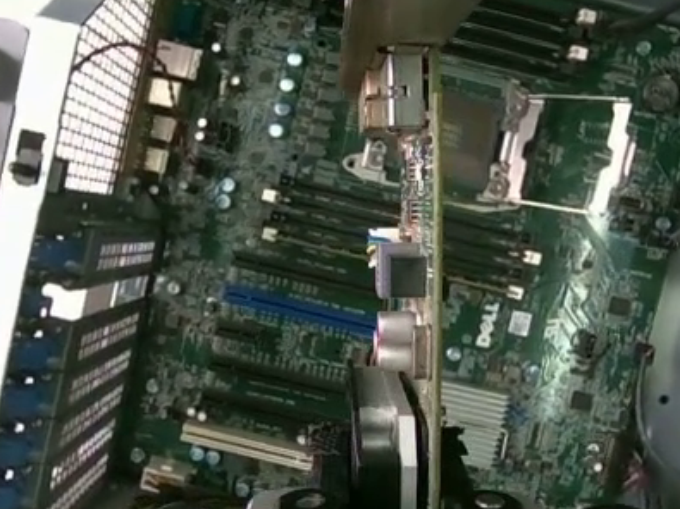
Judging from the image, how far is the point at [326, 346] from the gpu seen at [429, 348]? Report lengths in cm. No need to be exact. Don't use digits.
Twenty-six centimetres.
How far do you reckon the circuit board seen at [574, 312] is from the point at [431, 406]? Report lengths in cm. No need to be exact. Don't use digits.
Twenty-eight centimetres.
how much further back is the point at [326, 346] compared to the gpu seen at [429, 348]
Report lengths in cm. No need to be exact. Don't use digits.
Twenty-five centimetres.
Along the viewing direction, how far away is the circuit board seen at [574, 312]? Report lengths in cm. No need to be exact. Don't use digits.
Thirty-nine centimetres.
What's the camera depth reading for the point at [431, 406]? Report lengths in cm. No need to be exact. Don't use digits.
Thirteen centimetres.
Taking depth into account, what's the distance between the point at [570, 257] and the point at [40, 191]? Report lengths in cm. No need to be exact. Don't use digits.
Twenty-eight centimetres.
How far away from the viewer does the point at [570, 257] sit? Report lengths in cm. No need to be exact. Don't use digits.
Thirty-nine centimetres.
